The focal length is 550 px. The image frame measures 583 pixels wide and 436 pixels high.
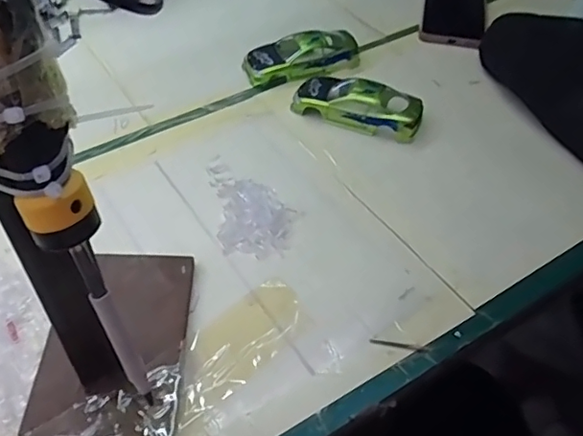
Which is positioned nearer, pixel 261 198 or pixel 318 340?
pixel 318 340

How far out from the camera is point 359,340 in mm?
412

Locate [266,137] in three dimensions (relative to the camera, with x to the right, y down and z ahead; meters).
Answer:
(-0.026, -0.081, 0.550)

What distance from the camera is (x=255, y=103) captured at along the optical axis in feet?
1.920

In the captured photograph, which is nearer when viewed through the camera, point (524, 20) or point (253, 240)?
point (253, 240)

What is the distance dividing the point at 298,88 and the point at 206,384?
0.331 metres

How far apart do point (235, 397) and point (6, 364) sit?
16.7 centimetres

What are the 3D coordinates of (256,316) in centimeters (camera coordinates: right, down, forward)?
(-2.7, 7.6, 41.9)

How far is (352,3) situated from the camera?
72.5 cm

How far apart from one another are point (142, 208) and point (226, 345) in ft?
0.517

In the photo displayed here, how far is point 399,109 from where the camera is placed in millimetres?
571

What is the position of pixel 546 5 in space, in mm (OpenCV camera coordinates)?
(307, -259, 709)

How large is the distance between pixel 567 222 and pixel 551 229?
0.050 ft

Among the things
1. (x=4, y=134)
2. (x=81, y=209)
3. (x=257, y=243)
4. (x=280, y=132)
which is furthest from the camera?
(x=280, y=132)

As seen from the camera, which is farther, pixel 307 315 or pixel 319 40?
pixel 319 40

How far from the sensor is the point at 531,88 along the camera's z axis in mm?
591

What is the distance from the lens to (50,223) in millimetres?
198

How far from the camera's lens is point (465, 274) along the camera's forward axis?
1.503 ft

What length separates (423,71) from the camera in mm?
657

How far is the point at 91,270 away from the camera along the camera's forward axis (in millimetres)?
229

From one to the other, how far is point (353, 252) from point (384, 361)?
0.100m

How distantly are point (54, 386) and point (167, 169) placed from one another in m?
0.229

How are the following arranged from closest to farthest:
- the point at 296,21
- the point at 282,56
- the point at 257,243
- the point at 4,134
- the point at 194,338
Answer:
1. the point at 4,134
2. the point at 194,338
3. the point at 257,243
4. the point at 282,56
5. the point at 296,21
